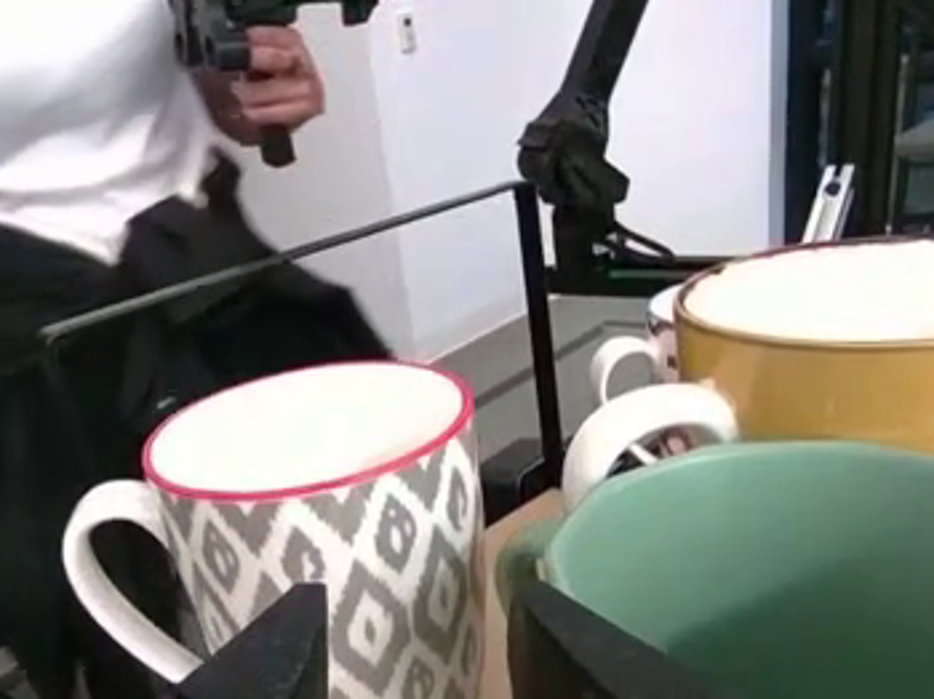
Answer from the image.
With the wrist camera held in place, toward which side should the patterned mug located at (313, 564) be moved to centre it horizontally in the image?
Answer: right
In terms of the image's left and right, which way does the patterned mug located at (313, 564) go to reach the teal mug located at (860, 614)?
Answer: right
